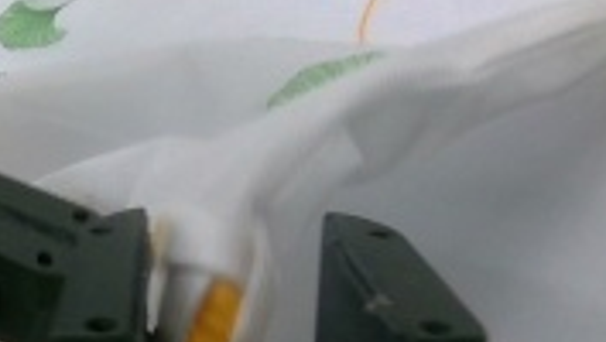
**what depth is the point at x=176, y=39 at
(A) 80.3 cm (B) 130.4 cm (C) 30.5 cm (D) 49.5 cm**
(C)

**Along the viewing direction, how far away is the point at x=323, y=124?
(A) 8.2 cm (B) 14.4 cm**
(B)

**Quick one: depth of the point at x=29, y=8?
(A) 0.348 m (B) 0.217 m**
(A)

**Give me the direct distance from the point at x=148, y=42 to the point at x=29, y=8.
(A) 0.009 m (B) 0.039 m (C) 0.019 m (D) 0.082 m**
(D)

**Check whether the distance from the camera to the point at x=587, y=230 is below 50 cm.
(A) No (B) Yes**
(B)

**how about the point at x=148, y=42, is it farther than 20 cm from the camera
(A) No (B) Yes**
(B)

